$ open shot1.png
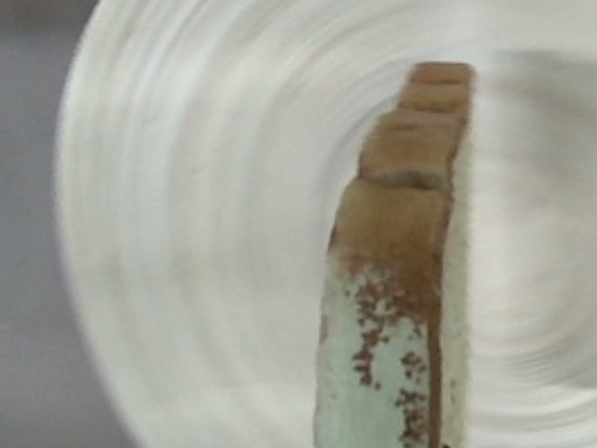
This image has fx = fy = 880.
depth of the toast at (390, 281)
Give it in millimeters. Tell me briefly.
Maybe 120 mm.

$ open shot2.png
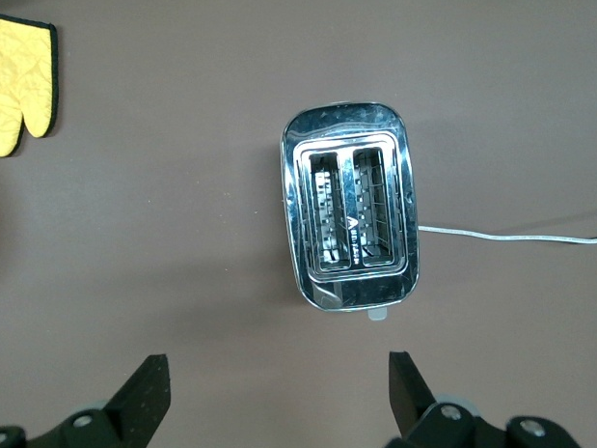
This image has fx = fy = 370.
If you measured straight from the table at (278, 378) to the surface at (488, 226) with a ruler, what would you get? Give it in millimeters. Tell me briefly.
Approximately 442 mm.

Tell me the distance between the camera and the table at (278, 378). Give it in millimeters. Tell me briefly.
650 mm from the camera.

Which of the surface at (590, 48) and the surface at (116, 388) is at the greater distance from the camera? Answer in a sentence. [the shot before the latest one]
That's the surface at (116, 388).

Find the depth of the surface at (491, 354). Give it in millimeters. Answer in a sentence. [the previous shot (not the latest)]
It's 311 mm away.

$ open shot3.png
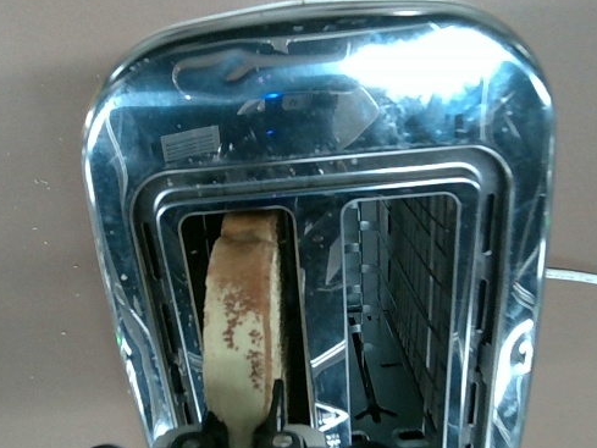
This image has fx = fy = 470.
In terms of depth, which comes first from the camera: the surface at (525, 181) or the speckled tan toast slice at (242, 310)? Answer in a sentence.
The nearer one is the speckled tan toast slice at (242, 310).

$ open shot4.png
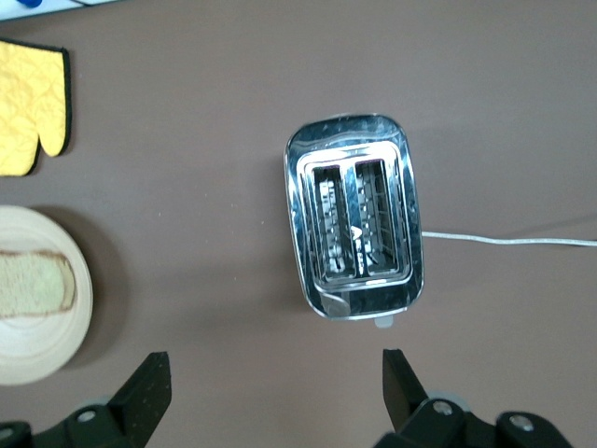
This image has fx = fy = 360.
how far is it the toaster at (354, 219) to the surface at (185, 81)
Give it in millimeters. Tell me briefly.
394 mm or so.

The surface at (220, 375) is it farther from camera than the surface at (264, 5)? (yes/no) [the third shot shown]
no

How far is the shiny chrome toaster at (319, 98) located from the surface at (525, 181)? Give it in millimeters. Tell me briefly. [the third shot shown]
Roughly 68 mm in a straight line.

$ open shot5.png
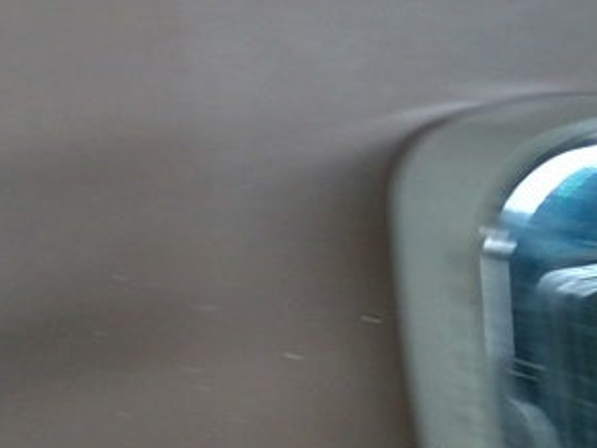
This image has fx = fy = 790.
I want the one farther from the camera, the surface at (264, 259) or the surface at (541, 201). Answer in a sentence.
My answer is the surface at (264, 259).

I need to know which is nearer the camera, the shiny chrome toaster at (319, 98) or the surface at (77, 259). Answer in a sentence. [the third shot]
It's the shiny chrome toaster at (319, 98).

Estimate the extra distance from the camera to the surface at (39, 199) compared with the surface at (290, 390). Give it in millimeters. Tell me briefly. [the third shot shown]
Around 155 mm, I think.

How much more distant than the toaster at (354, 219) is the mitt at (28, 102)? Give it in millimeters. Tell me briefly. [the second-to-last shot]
Looks like 175 mm.

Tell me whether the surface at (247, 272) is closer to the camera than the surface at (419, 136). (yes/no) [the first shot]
no

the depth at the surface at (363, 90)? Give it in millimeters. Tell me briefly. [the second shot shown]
Roughly 608 mm from the viewpoint.

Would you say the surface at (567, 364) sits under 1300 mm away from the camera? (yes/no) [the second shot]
yes

